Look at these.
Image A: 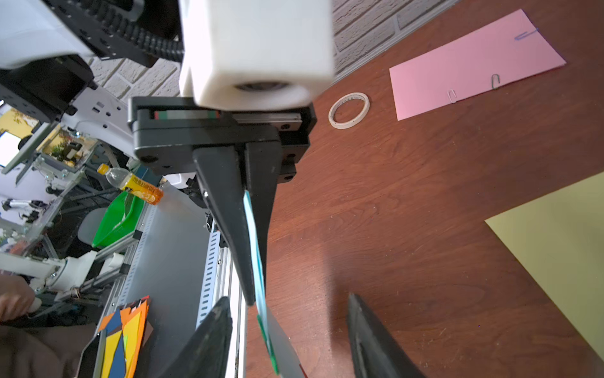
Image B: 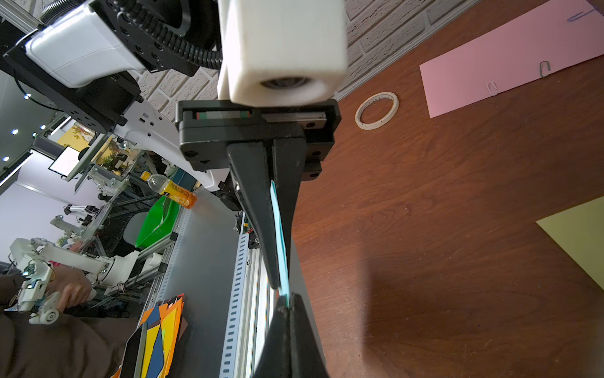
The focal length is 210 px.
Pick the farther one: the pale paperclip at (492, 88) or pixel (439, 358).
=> the pale paperclip at (492, 88)
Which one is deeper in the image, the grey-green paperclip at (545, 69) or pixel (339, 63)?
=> the grey-green paperclip at (545, 69)
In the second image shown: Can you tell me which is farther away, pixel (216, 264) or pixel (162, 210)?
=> pixel (162, 210)
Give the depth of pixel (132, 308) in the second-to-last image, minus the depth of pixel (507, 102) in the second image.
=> 20.0 cm
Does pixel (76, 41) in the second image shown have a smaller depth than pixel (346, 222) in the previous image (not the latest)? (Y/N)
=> Y
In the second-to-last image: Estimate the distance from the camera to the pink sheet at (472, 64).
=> roughly 37.8 cm
